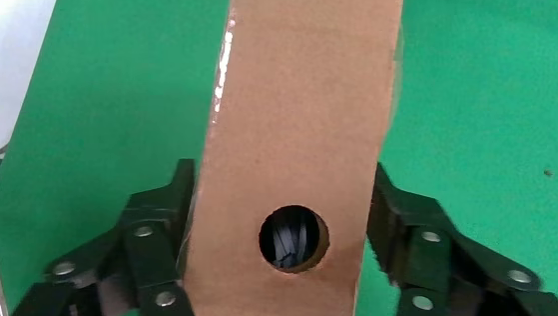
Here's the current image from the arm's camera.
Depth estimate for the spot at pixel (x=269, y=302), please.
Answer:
12.1 centimeters
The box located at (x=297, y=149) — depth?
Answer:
12.3 centimeters
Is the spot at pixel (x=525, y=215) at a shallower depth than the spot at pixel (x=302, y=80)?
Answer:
No
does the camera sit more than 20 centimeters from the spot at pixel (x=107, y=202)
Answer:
Yes
